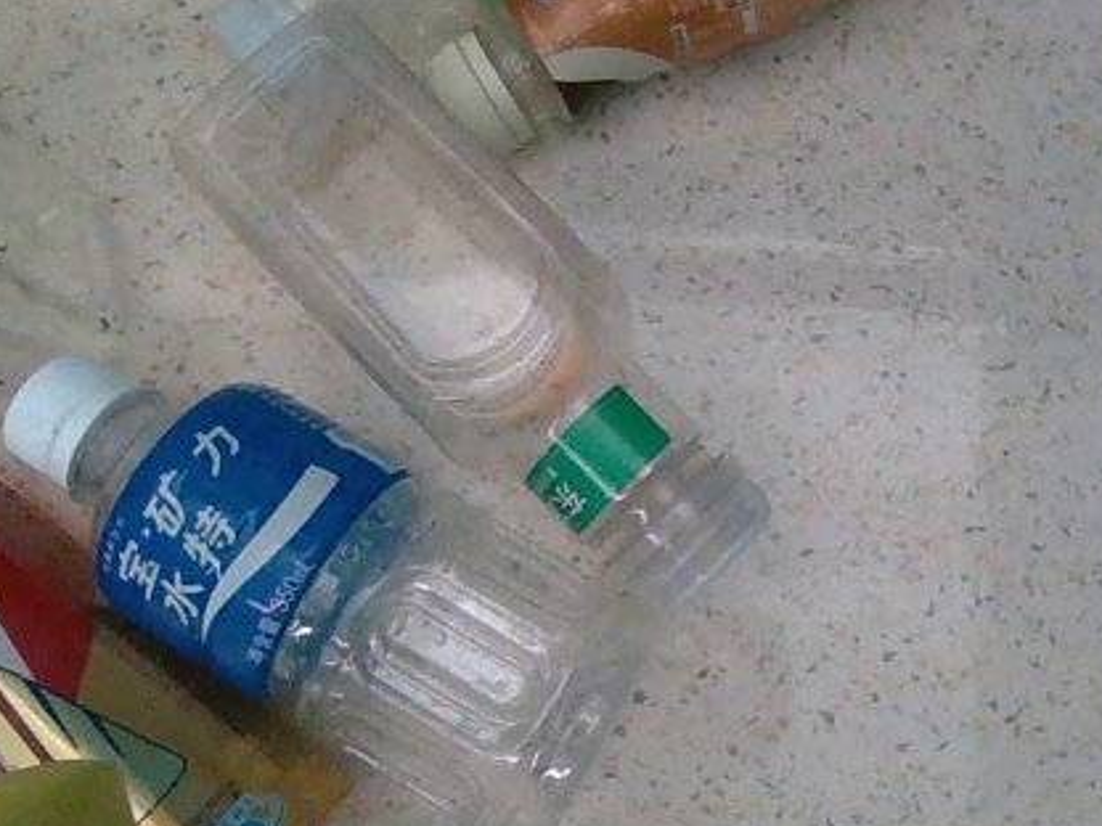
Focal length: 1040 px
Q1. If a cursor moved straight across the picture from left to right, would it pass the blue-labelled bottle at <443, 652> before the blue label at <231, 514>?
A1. no

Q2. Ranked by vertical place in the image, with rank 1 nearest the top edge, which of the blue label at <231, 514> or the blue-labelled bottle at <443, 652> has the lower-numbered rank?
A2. the blue label

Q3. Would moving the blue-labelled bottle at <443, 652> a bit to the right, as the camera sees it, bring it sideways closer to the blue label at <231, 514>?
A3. no

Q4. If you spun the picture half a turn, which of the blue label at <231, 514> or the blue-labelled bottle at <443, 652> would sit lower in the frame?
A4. the blue label

